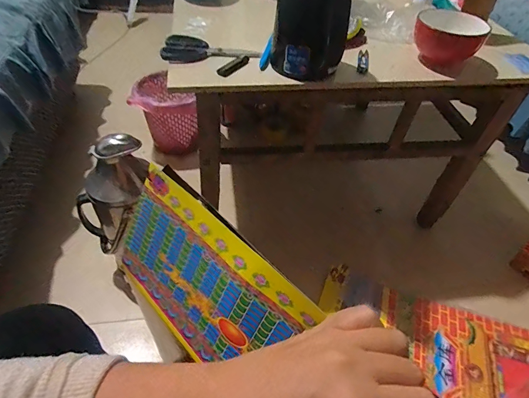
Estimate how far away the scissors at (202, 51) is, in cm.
68.1
